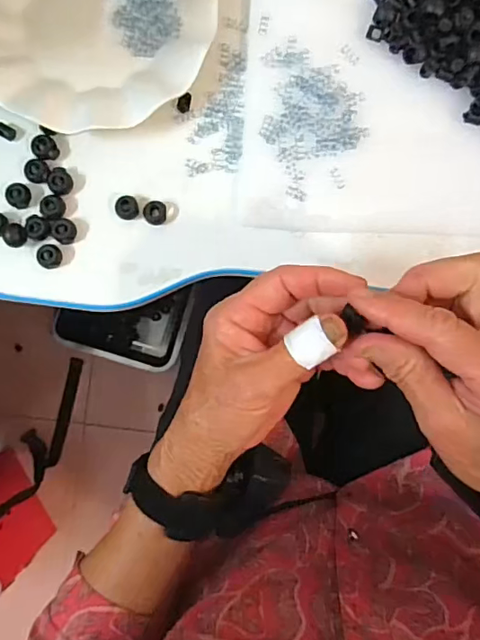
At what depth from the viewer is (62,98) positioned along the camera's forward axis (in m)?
0.372

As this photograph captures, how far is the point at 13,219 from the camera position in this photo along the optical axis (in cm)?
38.2

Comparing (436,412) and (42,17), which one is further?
(42,17)

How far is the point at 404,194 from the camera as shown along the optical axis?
1.275 feet

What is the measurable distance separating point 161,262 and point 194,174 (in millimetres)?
72

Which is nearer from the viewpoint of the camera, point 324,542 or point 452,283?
point 452,283

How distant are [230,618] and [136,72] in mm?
377

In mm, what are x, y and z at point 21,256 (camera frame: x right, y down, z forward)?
(-164, -47, 382)

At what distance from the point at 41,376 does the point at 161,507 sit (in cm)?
77.9

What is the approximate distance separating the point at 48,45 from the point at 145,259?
6.92 inches

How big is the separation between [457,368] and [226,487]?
177mm

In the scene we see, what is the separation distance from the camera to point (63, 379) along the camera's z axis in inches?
40.27

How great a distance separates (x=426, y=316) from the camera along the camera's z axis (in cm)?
24.0

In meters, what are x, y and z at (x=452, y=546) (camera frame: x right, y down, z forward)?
(0.186, 0.197, 0.446)

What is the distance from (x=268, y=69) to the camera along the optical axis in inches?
15.14

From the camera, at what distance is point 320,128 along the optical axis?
38.3 cm

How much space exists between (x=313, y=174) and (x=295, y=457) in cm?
26.8

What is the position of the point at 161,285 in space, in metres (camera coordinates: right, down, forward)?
(-0.059, -0.026, 0.383)

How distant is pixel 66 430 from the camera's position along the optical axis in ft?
3.348

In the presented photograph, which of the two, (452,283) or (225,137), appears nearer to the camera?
(452,283)

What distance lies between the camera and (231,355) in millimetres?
288
